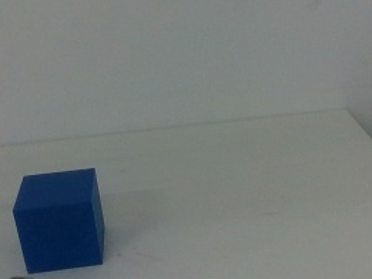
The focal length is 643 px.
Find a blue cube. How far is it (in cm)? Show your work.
Position in the image: (60, 219)
Endpoints: (52, 172), (64, 268)
Size in pixels = sqrt((64 - 52)^2 + (268 - 172)^2) = 97 px
True size: about 6.9 cm
Distance = focal length * true size / size in pixels = 643 * 6.9 / 97 = 45.7 cm
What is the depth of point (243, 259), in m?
0.446
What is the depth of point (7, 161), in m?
0.624
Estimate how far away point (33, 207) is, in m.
0.428
